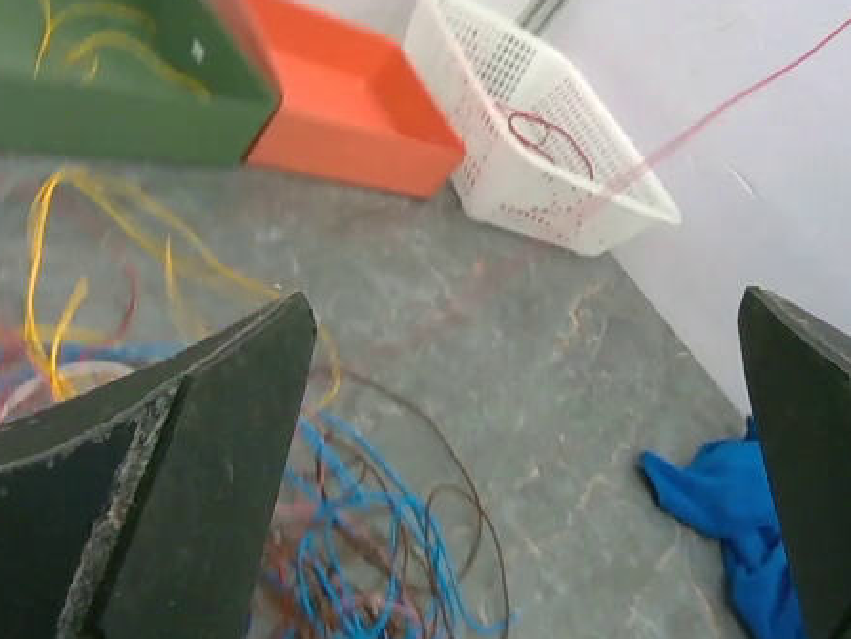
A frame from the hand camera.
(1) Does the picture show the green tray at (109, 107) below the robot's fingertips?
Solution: no
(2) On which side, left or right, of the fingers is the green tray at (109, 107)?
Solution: left
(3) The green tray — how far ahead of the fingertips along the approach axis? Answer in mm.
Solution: 248 mm
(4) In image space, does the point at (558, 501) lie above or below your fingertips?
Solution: below
